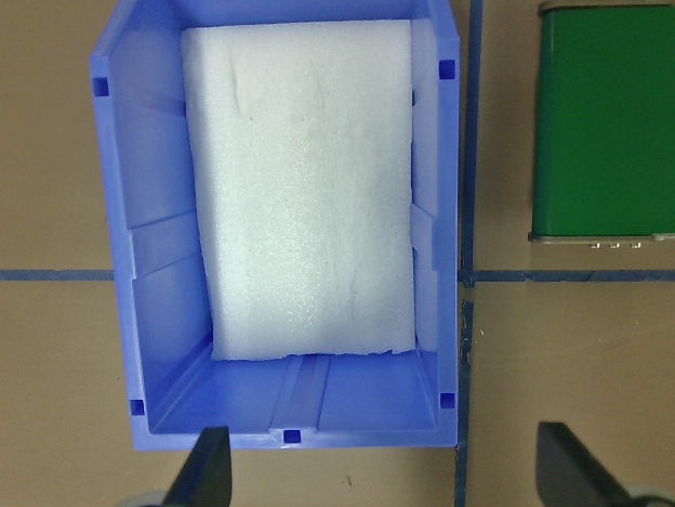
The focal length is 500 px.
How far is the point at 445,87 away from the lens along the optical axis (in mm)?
272

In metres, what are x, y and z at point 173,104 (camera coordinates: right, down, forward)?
(-0.120, -0.109, 0.367)

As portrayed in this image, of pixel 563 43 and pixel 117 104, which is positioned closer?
pixel 117 104

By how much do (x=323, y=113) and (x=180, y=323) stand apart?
189 mm

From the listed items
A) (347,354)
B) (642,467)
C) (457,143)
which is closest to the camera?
(457,143)

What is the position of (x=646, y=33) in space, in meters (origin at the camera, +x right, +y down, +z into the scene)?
(0.203, -0.145, 0.327)

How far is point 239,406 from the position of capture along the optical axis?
0.346m

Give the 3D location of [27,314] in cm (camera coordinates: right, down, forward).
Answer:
(-27.9, 5.5, 45.2)

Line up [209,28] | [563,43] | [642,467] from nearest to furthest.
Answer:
[563,43] < [209,28] < [642,467]

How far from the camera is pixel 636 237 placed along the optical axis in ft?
1.135

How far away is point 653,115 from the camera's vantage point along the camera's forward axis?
336 mm

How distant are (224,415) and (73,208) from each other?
0.234 metres

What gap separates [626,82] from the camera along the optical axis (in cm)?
33.4

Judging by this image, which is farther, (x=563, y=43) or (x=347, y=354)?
(x=347, y=354)

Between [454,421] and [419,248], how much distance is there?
0.117 meters

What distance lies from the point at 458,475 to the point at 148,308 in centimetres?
31.8

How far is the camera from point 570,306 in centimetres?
42.9

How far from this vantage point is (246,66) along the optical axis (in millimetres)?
380

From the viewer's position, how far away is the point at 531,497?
1.510 feet

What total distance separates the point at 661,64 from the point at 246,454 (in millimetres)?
453

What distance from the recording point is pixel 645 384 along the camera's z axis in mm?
438

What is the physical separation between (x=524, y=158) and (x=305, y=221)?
18.6 centimetres

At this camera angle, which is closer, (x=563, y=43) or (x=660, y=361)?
(x=563, y=43)
